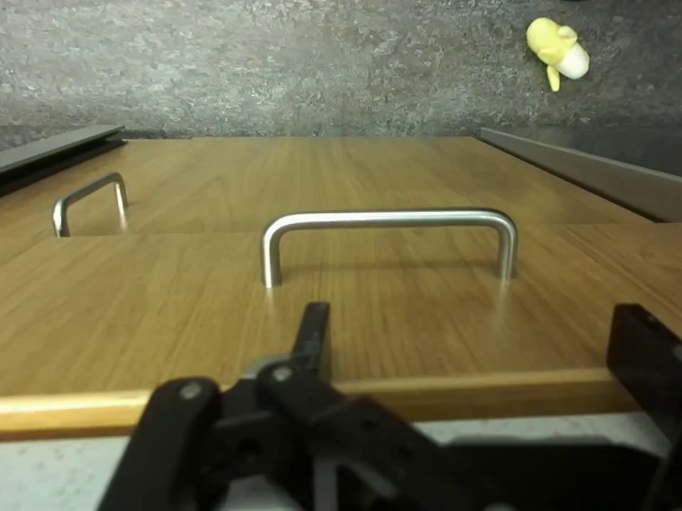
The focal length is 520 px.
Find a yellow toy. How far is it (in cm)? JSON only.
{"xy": [558, 49], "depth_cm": 85.8}
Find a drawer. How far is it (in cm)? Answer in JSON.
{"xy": [407, 319], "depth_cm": 18.9}
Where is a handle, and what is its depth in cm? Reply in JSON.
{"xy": [87, 190], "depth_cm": 35.0}
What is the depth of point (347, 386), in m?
0.151
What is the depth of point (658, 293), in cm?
21.1
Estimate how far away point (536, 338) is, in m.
0.177
